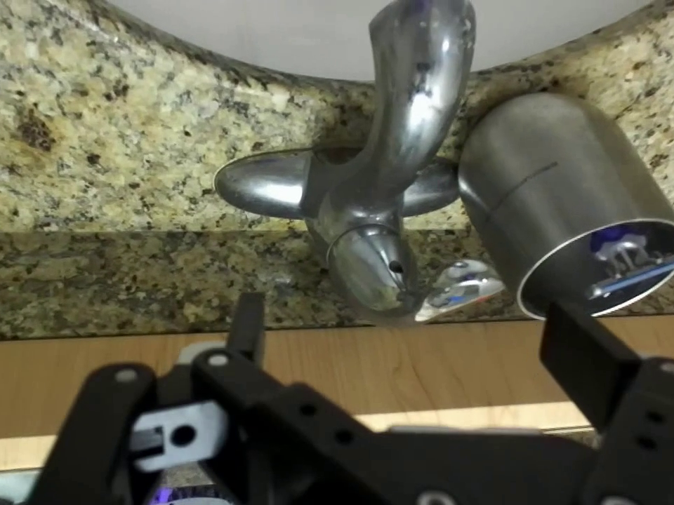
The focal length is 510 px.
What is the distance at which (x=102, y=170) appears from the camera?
0.298 metres

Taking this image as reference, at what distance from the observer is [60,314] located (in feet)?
0.949

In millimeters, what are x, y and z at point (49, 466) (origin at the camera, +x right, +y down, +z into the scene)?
(-46, 34, 80)

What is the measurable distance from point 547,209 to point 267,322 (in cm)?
16.6

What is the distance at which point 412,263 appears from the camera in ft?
0.852

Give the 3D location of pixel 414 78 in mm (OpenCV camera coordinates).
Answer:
(29, -66, 198)

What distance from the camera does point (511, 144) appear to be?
27.0 centimetres

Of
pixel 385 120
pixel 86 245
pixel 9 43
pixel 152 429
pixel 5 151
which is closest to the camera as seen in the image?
pixel 152 429

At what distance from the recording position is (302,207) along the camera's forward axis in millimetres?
311

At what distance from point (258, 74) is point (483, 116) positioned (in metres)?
0.133

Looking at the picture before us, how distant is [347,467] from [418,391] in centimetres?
22.5

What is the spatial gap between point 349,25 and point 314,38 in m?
0.019

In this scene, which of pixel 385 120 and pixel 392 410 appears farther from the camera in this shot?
pixel 392 410

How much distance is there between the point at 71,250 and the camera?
32.1cm

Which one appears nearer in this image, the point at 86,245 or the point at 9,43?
the point at 9,43

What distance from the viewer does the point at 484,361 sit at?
31.3 centimetres

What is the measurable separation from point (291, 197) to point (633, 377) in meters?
0.222

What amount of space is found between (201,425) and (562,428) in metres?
0.265

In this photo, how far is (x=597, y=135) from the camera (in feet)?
0.842

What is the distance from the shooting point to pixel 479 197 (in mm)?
285

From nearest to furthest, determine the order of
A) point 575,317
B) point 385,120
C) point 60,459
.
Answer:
1. point 60,459
2. point 575,317
3. point 385,120

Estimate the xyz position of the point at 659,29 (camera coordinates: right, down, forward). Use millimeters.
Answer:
(172, -120, 285)

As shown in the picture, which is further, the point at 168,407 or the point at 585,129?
the point at 585,129
